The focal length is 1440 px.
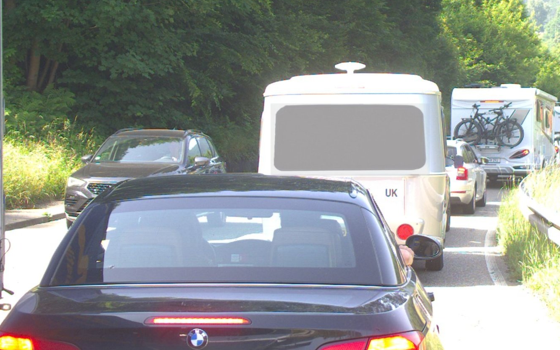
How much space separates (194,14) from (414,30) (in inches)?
1228

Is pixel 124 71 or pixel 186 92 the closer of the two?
pixel 124 71

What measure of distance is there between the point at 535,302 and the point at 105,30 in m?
24.1

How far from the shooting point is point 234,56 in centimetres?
3936

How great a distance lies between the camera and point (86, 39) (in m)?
34.8

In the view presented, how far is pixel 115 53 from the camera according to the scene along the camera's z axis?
34.8 metres

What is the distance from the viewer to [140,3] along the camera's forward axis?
33.7m

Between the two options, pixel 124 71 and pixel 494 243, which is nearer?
pixel 494 243

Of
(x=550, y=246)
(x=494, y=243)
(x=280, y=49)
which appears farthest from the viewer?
(x=280, y=49)

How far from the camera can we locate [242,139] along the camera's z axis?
40808 millimetres

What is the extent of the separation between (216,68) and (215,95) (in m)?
2.11

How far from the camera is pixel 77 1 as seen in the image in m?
33.7

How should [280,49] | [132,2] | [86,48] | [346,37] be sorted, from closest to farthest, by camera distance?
[132,2] → [86,48] → [280,49] → [346,37]

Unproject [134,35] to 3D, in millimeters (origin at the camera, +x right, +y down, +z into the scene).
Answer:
(-3556, -3383, 35203)

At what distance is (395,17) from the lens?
52.6 m

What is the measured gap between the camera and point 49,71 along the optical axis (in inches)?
1442

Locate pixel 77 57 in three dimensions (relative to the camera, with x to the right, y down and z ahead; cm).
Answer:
(-502, -289, 3579)

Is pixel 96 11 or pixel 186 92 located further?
pixel 186 92

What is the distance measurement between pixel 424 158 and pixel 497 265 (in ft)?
10.5

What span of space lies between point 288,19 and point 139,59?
9.78m

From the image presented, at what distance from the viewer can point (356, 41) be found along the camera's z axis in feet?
156

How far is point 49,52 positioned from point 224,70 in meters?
5.31

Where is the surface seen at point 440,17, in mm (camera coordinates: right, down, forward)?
(7596, -7414, 67961)
